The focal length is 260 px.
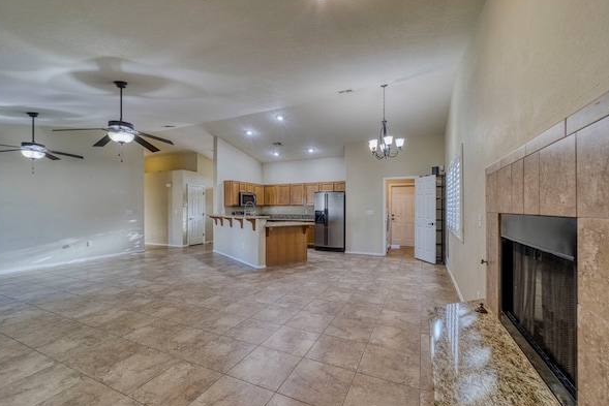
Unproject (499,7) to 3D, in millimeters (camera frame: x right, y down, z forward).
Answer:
(1448, -1446, 1973)

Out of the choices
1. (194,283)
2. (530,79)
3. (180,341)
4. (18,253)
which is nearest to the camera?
(530,79)

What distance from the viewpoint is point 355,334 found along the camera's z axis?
257 centimetres

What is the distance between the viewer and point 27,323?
281 centimetres

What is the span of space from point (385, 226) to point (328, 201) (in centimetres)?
171

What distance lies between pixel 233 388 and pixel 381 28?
130 inches

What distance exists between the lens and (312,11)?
223cm

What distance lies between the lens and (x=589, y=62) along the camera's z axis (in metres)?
0.94

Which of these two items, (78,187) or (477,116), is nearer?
(477,116)

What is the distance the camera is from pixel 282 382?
1862mm

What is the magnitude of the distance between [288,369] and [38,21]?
3477mm

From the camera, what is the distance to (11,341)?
2.44m

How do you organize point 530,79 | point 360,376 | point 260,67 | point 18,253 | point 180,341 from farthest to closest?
point 18,253
point 260,67
point 180,341
point 360,376
point 530,79

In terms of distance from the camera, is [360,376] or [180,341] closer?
[360,376]

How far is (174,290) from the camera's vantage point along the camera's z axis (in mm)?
3936

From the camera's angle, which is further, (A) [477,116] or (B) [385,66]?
(B) [385,66]

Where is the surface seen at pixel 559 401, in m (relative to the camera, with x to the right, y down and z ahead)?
(0.98, 0.76, 0.98)

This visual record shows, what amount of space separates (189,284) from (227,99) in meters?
3.07

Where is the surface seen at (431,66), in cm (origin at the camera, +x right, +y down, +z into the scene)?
(173, -185, 358)

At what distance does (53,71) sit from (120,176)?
14.9 feet

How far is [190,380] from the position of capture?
6.18 ft

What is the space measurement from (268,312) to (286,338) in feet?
2.23

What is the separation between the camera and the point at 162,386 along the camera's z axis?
182 cm
